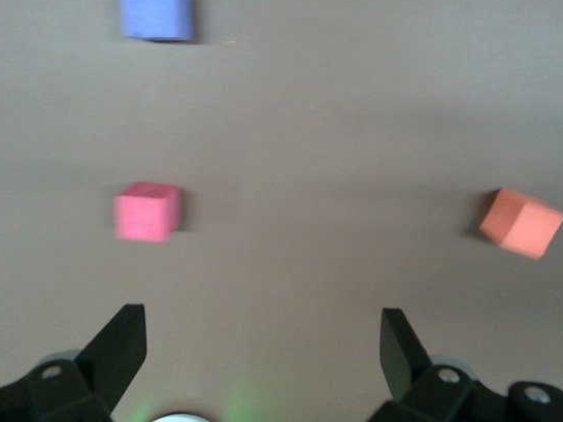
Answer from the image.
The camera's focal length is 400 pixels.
Operator: What lateral offset separates the pinkish-red cube @ (146, 205) from the gripper's fingertips in mm? No need to be exact. Format: JSON Positive means right.
Robot: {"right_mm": -169}
Operator: What lateral offset separates the purple-blue cube @ (156, 6) from the gripper's fingertips in mm? No need to be exact. Format: JSON Use signs: + is right.
Robot: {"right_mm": -136}
Operator: What's the camera depth reading for the pinkish-red cube @ (146, 205) in mm? No need to be exact. Format: JSON
Robot: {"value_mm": 502}
Operator: Advance the TCP 120 millimeters along its approach direction: would it remain short of the purple-blue cube @ (156, 6)? Format: JSON
Robot: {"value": true}
